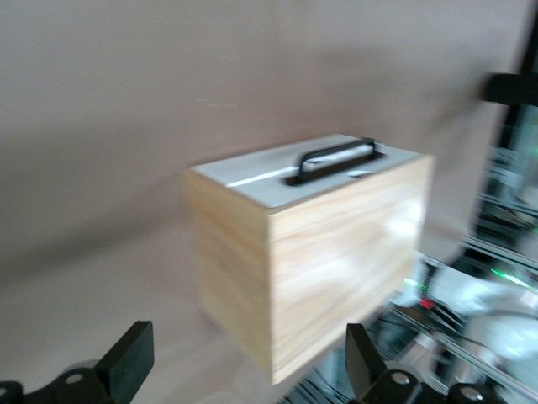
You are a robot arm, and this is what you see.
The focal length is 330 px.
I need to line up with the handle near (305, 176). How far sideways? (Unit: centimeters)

right by 5cm

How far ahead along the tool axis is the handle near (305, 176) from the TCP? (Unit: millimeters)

254mm

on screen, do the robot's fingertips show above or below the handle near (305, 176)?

below

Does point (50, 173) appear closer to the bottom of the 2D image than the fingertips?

no

